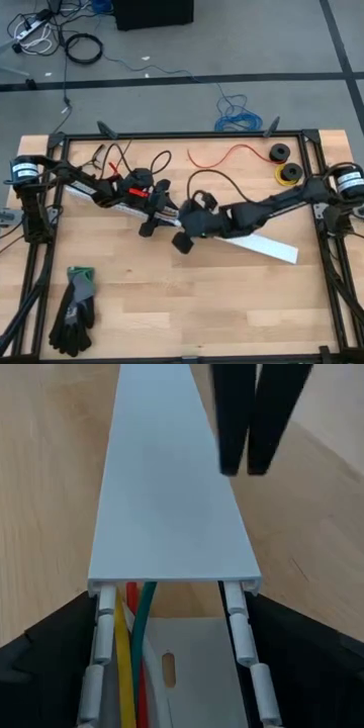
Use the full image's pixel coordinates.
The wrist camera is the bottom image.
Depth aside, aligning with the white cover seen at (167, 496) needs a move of 0.002 meters to the left and 0.032 meters up.
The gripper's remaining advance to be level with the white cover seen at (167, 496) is 0.024 meters.
